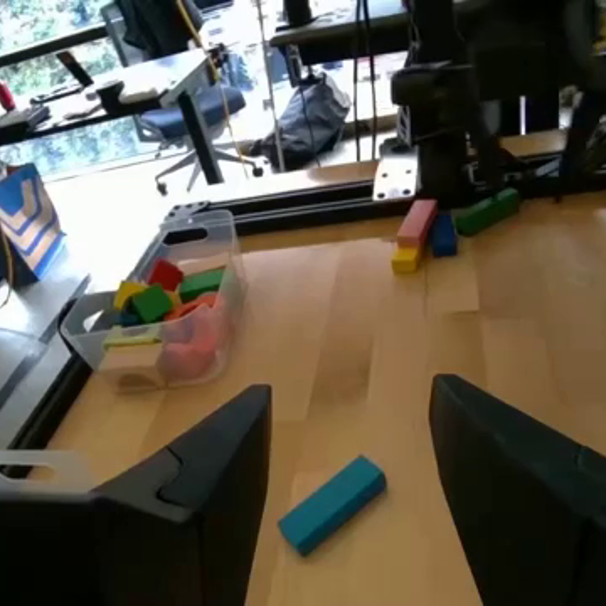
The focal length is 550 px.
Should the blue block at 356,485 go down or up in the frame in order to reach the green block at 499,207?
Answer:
Up.
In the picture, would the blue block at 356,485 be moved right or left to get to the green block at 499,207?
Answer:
Right.
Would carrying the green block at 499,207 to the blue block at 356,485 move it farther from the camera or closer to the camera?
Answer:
Closer.
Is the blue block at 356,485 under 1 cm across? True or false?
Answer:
False.
